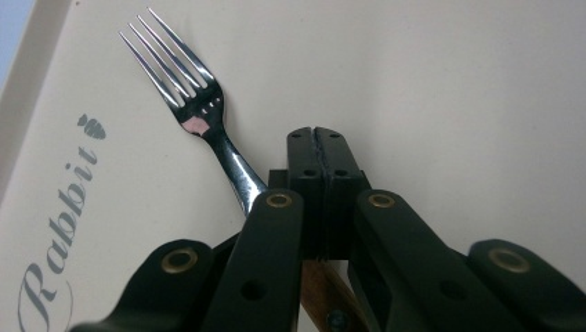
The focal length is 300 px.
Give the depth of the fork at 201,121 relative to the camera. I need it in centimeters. 12.7 centimeters or so.
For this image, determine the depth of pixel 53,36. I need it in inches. I'd estimate 6.3 inches.
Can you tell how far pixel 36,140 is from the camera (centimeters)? Its depth is about 15.0 centimeters.
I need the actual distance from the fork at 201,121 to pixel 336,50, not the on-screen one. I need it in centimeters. Just about 6.3 centimeters.
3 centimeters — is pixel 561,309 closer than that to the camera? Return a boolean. false
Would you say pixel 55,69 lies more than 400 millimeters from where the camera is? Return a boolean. false
